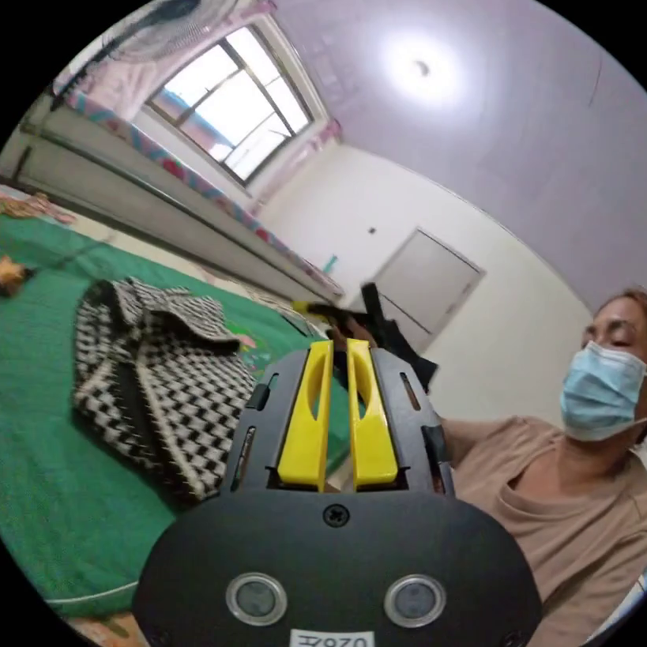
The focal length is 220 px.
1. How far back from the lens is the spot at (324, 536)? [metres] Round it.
Approx. 0.04 m
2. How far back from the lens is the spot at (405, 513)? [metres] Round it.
Approx. 0.04 m
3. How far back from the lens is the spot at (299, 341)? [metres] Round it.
Approx. 1.29 m
